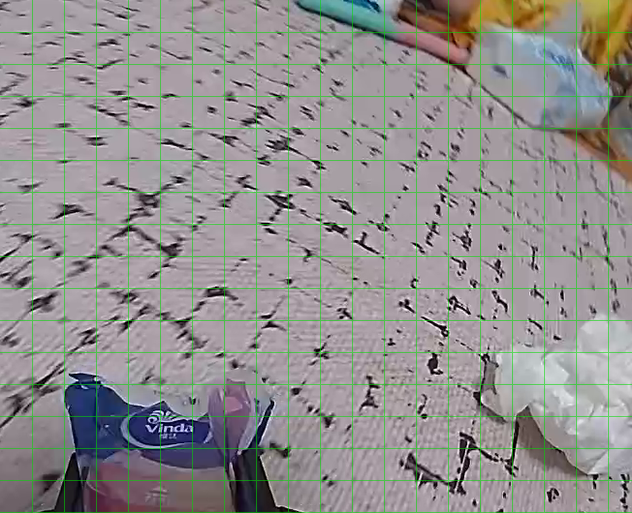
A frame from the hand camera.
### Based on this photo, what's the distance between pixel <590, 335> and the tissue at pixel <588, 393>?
Pixel <590, 335> and the tissue at pixel <588, 393> sit about 2.5 cm from each other.

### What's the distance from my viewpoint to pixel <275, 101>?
Relative to the camera, pixel <275, 101> sits at a depth of 32.1 cm.

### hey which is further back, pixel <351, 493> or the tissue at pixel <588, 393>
Depth comparison of pixel <351, 493> and the tissue at pixel <588, 393>: the farther is the tissue at pixel <588, 393>.

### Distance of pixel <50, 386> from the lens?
From the lens, pixel <50, 386> is about 14.9 cm away.

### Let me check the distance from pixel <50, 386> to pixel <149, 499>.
In the real scene, pixel <50, 386> and pixel <149, 499> are separated by 7.1 cm, point to point.

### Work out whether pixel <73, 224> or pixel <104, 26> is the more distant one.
Of pixel <73, 224> and pixel <104, 26>, the one farther from the camera is pixel <104, 26>.

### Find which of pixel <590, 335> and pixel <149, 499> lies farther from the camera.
Comparing pixel <590, 335> with pixel <149, 499>, the object at greater depth is pixel <590, 335>.

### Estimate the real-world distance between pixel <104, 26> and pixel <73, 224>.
Measured point to point, pixel <104, 26> and pixel <73, 224> are 19.0 cm apart.

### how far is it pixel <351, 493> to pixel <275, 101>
Pixel <351, 493> and pixel <275, 101> are 22.2 cm apart.

